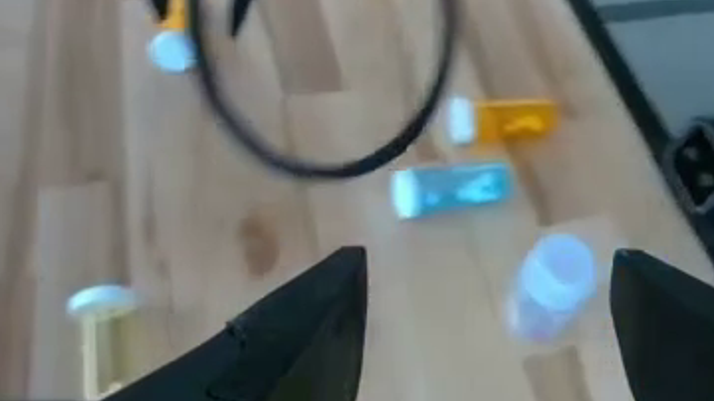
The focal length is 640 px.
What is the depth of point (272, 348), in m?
0.07
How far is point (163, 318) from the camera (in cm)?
31.1
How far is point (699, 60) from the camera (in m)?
1.67
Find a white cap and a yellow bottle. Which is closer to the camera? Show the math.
White cap: pixel (560, 270), depth ≈ 28.8 cm
Yellow bottle: pixel (484, 122), depth ≈ 39.6 cm
Depths: 28.8 < 39.6
Answer: white cap
